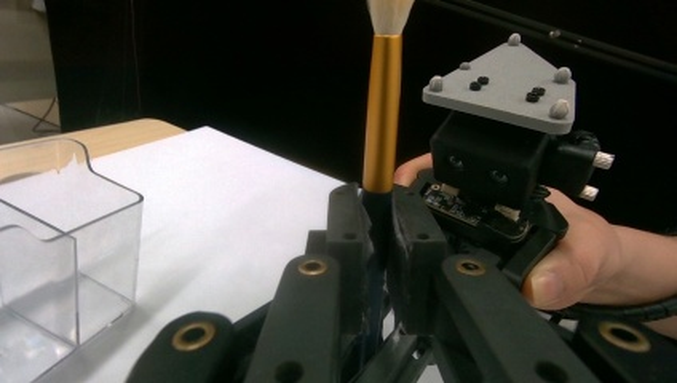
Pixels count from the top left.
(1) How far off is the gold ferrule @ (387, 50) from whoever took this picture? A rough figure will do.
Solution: The camera is 0.08 meters from the gold ferrule @ (387, 50).
